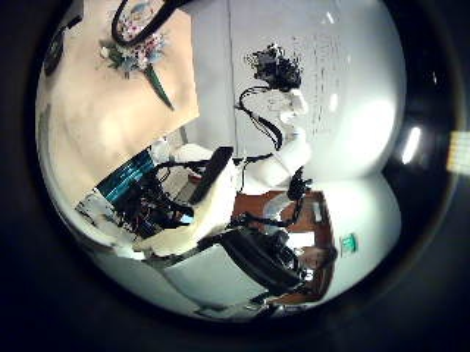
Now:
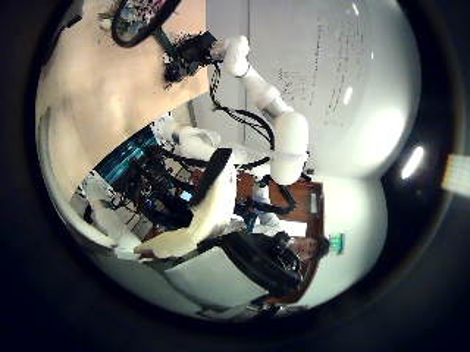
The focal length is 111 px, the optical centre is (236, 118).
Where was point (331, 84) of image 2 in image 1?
[311, 95]
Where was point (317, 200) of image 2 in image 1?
[321, 208]
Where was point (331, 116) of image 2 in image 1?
[318, 125]
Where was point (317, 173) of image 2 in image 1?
[316, 182]
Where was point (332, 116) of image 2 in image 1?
[319, 124]
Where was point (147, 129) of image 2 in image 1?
[145, 153]
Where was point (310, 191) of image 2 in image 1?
[312, 200]
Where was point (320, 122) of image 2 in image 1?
[309, 132]
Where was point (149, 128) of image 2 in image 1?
[146, 151]
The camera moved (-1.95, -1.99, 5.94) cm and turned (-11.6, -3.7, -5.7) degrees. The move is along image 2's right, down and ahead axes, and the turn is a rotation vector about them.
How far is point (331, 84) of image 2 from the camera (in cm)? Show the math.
In image 1: (311, 95)
Lens distortion: too large to triangulate
Depth ≈ 80.2 cm
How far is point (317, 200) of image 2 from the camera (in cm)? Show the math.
In image 1: (321, 208)
Lens distortion: too large to triangulate
Depth ≈ 101.0 cm
